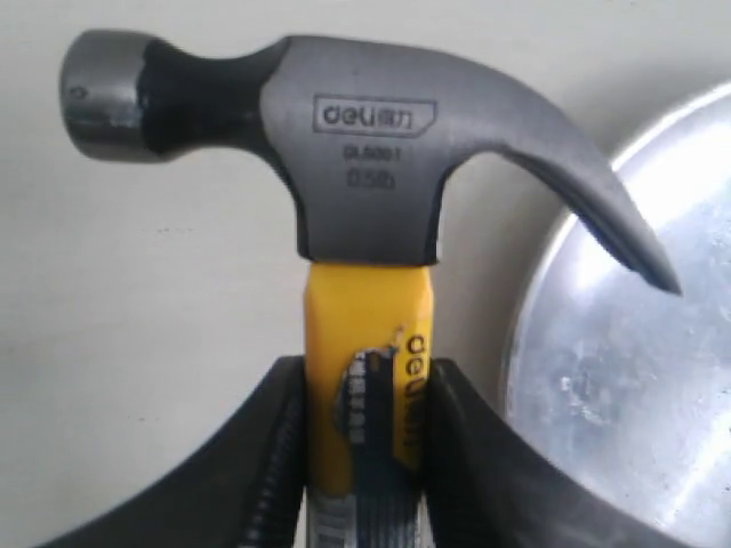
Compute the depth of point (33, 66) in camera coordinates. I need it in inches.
6.0 inches

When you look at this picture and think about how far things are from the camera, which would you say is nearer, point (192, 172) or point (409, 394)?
point (409, 394)

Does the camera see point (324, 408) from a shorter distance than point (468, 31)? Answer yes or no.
yes

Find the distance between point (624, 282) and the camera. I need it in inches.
6.7 inches

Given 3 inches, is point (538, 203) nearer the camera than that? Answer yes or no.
no

